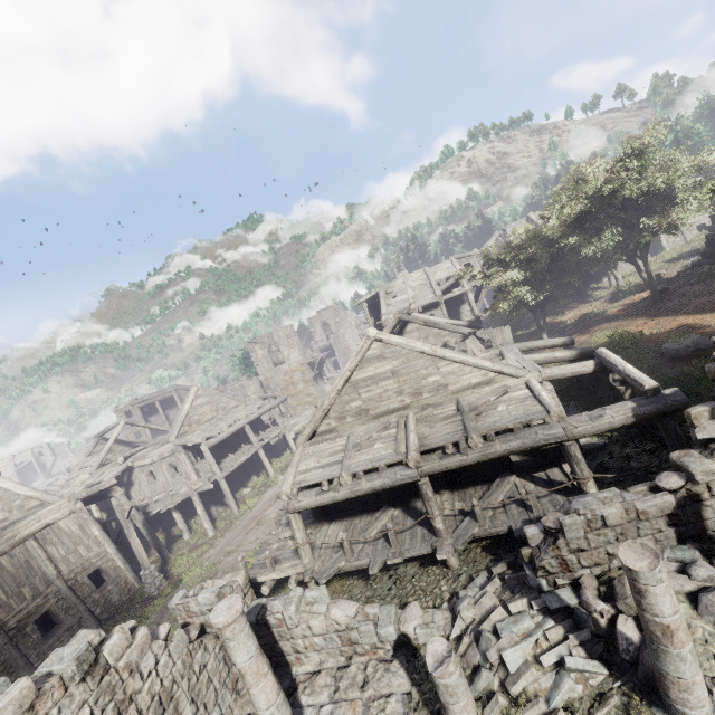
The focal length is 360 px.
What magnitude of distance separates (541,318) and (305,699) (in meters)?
29.8

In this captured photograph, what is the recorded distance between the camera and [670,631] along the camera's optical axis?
198 inches

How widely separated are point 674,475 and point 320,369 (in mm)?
41158

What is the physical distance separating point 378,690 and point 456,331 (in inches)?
650

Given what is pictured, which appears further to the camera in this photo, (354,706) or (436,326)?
(436,326)

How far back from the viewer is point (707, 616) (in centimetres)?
616

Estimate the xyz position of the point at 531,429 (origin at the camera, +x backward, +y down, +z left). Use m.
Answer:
(-9.98, 2.01, -4.85)

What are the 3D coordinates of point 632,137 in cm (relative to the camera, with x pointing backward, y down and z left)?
(-1638, -1006, -1261)

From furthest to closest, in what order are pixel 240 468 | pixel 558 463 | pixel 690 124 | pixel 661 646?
1. pixel 690 124
2. pixel 240 468
3. pixel 558 463
4. pixel 661 646

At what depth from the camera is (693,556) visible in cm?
716

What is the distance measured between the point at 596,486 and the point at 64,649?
40.5 ft

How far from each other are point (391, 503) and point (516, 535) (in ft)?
15.2

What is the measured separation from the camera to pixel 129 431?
44.2 metres

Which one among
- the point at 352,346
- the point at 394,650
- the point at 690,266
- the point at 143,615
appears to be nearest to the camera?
the point at 394,650

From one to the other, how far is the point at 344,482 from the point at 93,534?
15413mm

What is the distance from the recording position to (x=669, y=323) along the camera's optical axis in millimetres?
15938

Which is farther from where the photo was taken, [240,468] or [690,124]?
[690,124]

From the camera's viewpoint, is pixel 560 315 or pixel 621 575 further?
pixel 560 315

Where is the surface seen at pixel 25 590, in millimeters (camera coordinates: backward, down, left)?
(-14969, 9753, 13916)

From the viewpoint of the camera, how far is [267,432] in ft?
106

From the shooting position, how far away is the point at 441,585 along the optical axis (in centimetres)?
1026

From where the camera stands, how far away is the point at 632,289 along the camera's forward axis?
23.2 metres

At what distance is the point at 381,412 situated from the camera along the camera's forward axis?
1313 centimetres
